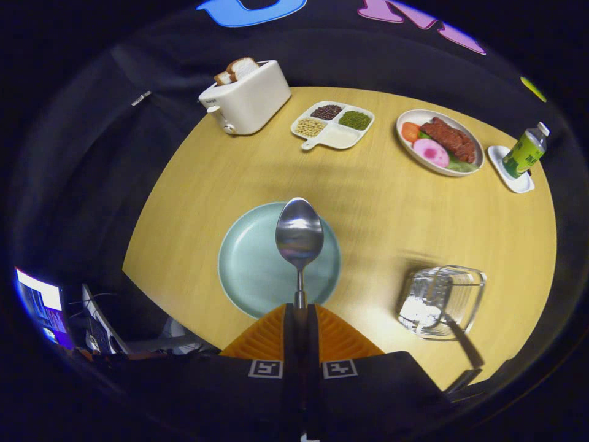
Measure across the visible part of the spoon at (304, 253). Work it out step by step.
Real size ≈ 3.1 cm
Endpoints: (280, 253), (319, 253)
Size in pixels = 319 - 280 = 39 px
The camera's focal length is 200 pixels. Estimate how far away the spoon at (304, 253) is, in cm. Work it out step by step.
Depth = focal length · real size / size in pixels = 200 · 3.1 / 39 = 15.9 cm
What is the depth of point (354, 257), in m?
0.30
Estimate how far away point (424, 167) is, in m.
0.32
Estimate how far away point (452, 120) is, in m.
0.30
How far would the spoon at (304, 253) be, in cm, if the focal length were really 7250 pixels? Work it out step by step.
Depth = focal length · real size / size in pixels = 7250 · 3.1 / 39 = 576.3 cm
